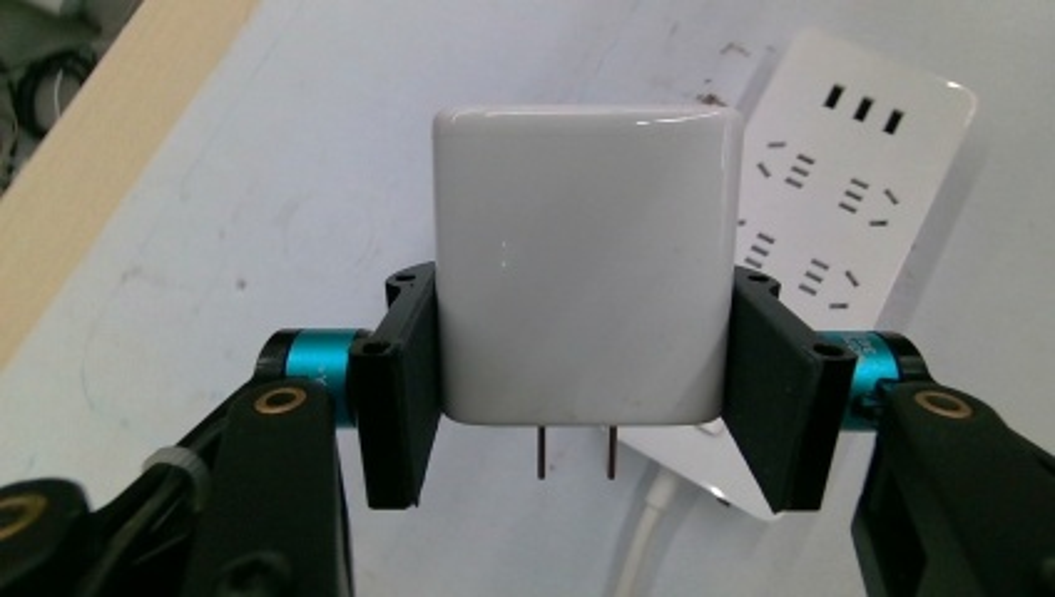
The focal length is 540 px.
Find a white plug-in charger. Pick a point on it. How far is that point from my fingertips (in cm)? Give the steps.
Where the fingertips would meet: pixel (576, 308), depth ~ 11.2 cm
White plug-in charger: pixel (588, 192), depth ~ 8.8 cm
Ahead = object depth - fingertip depth = 8.8 - 11.2 = -2.4 cm
Right of the fingertips ~ 0.0 cm
Down from the fingertips ~ -1.9 cm
Total distance = sqrt(ahead**2 + right**2 + down**2) = sqrt((-2.4)**2 + 0.0**2 + (-1.9)**2) = 3.1 cm
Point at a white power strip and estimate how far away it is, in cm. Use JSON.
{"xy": [859, 120], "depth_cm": 24.6}
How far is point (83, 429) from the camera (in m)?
0.28
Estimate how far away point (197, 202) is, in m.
0.30
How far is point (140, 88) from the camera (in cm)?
31.8
